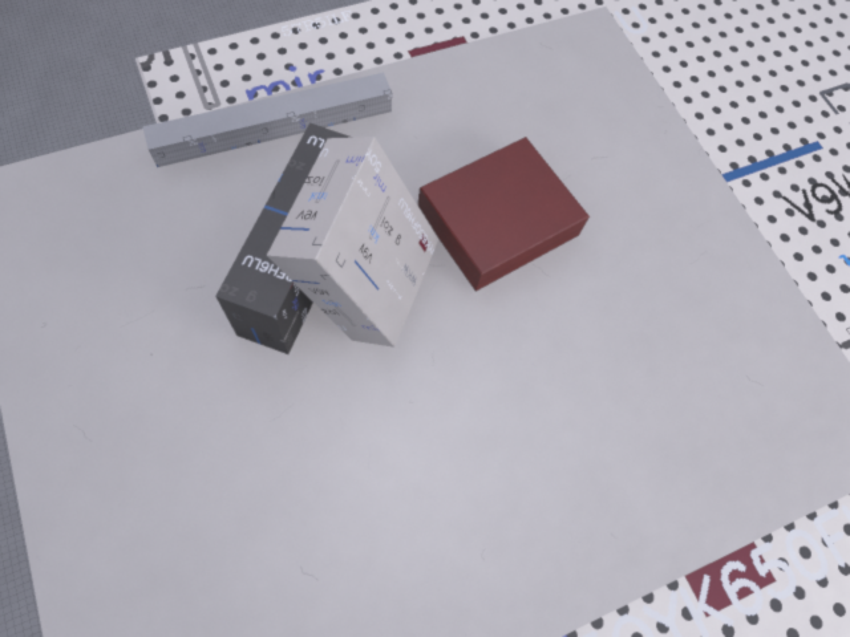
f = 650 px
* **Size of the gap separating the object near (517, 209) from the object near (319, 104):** 2.8 in
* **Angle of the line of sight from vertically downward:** 23°
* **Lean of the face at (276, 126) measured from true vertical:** 1°
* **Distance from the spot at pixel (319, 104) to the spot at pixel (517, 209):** 5.4 in
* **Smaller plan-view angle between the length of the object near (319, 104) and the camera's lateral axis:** 20°
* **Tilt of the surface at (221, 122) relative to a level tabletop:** 0°
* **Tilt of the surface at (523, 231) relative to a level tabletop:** 0°
